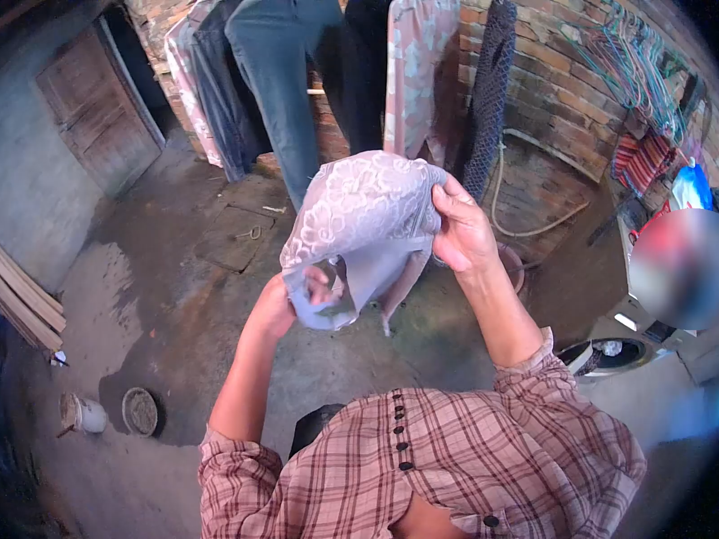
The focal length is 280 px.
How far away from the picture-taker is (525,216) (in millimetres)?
1268

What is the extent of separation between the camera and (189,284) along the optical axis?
1.742 meters

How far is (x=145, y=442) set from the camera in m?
1.087

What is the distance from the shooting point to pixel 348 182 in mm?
258

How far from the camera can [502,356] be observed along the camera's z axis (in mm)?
338

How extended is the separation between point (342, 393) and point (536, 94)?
1.644 m

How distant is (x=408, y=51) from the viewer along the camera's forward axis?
474mm

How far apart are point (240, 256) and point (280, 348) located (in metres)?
0.744

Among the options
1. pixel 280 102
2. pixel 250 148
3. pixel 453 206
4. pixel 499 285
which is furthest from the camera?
pixel 250 148

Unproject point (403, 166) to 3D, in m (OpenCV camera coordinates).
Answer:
(0.045, -0.100, 0.257)

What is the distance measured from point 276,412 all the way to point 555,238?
1769mm

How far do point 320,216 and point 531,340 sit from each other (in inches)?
12.78

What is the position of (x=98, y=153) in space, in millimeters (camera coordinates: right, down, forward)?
(-2761, -1195, 1742)

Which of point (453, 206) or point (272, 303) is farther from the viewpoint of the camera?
point (272, 303)

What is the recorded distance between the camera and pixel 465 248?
0.306 metres

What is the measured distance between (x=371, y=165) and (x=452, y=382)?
5.281ft

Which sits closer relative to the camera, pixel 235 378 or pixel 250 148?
pixel 235 378

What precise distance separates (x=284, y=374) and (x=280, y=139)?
1.220 metres

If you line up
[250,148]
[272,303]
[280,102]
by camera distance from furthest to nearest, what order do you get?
[250,148] > [280,102] > [272,303]

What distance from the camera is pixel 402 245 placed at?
33.0cm

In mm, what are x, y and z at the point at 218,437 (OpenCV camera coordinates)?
(-191, 241, 300)

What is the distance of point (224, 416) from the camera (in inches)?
12.57
